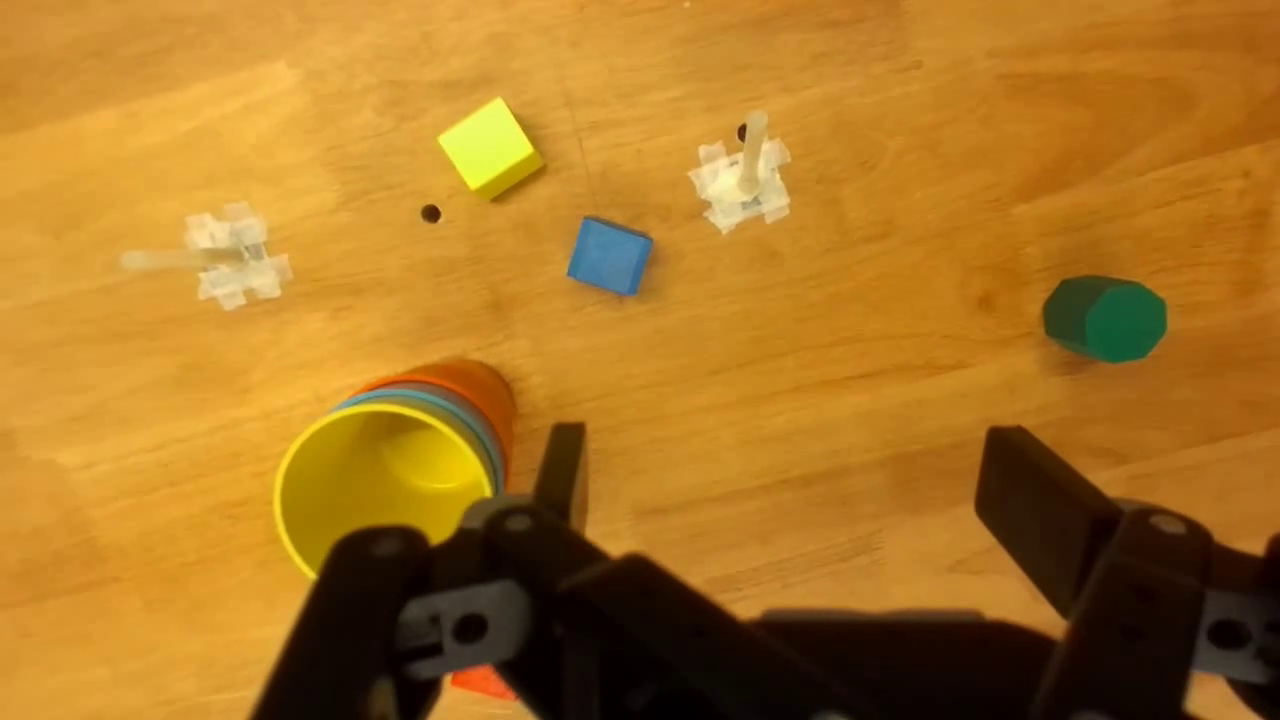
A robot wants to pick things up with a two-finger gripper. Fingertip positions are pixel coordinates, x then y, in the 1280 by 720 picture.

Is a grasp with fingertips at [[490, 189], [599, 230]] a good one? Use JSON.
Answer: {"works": false, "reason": "finger_hits_object"}

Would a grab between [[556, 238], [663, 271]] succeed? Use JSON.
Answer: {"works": true}

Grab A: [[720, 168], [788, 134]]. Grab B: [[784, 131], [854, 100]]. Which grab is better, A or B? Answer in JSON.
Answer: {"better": "A", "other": "misses"}

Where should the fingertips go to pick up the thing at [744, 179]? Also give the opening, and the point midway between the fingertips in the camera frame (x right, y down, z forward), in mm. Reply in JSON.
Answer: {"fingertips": [[716, 146], [780, 153]], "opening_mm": 31, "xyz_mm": [50, -102, 348]}

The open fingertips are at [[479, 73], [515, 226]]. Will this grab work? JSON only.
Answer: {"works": true}

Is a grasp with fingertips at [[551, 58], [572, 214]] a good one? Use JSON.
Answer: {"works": false, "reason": "slips"}

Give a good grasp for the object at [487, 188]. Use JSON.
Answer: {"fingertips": [[449, 184], [546, 120]]}

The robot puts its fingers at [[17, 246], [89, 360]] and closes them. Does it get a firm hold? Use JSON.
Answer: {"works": false, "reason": "misses"}

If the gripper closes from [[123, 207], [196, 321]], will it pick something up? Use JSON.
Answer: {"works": true}

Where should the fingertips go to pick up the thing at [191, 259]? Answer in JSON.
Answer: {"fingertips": [[144, 231], [184, 294]]}

